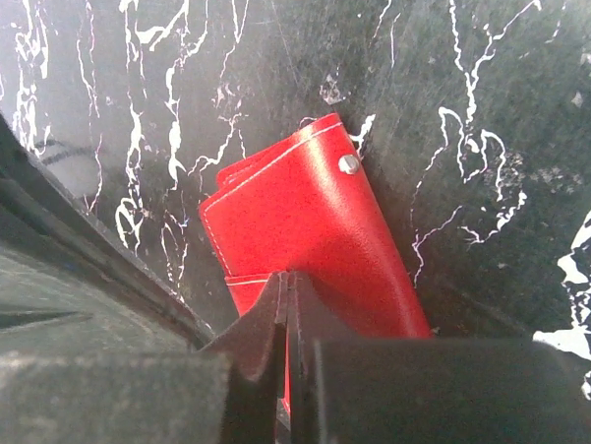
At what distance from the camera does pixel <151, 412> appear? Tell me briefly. Looks like 3.0 centimeters.
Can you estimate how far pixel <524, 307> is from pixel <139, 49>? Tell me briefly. My estimate is 19.1 centimeters.
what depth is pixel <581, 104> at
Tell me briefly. The camera is 9.7 centimeters from pixel <581, 104>.
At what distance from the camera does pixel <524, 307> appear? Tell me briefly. 11.8 centimeters, roughly.
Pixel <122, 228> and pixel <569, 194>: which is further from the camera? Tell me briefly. Pixel <122, 228>.
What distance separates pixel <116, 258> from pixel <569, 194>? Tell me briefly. I'd say 13.3 centimeters.
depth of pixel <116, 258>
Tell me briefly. Its depth is about 14.0 centimeters.
